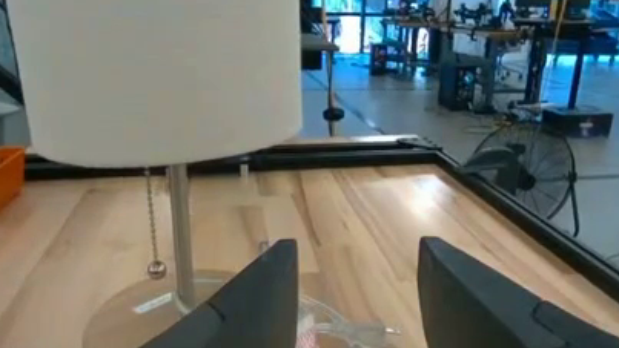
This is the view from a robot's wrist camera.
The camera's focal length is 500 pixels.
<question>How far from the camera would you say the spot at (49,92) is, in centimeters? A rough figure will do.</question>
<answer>23</answer>
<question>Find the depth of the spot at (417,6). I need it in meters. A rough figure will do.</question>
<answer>5.05</answer>
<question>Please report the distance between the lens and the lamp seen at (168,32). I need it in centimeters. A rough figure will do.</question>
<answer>22</answer>
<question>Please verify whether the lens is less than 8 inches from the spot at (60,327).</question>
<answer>no</answer>
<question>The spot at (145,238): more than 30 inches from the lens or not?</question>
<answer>no</answer>
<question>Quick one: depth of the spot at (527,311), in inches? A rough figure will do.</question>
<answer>3</answer>
